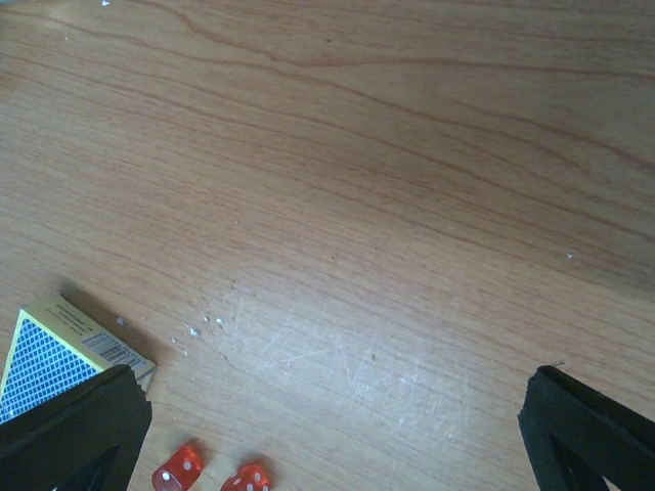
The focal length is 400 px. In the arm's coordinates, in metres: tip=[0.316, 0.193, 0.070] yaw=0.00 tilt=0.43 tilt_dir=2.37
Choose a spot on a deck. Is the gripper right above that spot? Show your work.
Deck: at (51, 353)
Where the gripper would land: (382, 312)
Offset right in the picture ≈ -0.148 m
Offset up in the picture ≈ -0.030 m
Picture right, in the arm's axes = (cos(yaw), sin(yaw)) = (cos(0.00), sin(0.00)) = (1.000, 0.000)
Picture up, in the arm's axes = (-sin(yaw), cos(yaw)) = (0.000, 1.000)
Move = offset right × picture right + offset up × picture up = -0.148 × (1.000, 0.000) + (-0.030) × (0.000, 1.000) = (-0.148, -0.030) m
New position = tip + move = (0.316, 0.193) + (-0.148, -0.030) = (0.168, 0.163) m
Distance to move = √((-0.148)² + (-0.030)²) = 0.151 m
Lined up (within 0.02 m)? 0.151 ≥ 0.02, so no
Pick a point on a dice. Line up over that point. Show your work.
Dice: at (179, 469)
Where the gripper would land: (382, 312)
Offset right in the picture ≈ -0.090 m
Offset up in the picture ≈ -0.083 m
Picture right, in the arm's axes = (cos(yaw), sin(yaw)) = (cos(0.00), sin(0.00)) = (1.000, 0.000)
Picture up, in the arm's axes = (-sin(yaw), cos(yaw)) = (0.000, 1.000)
Move = offset right × picture right + offset up × picture up = -0.090 × (1.000, 0.000) + (-0.083) × (0.000, 1.000) = (-0.090, -0.083) m
New position = tip + move = (0.316, 0.193) + (-0.090, -0.083) = (0.226, 0.110) m
Distance to move = √((-0.090)² + (-0.083)²) = 0.122 m
Lined up before moving (within 0.02 m)? 0.122 ≥ 0.02, so no
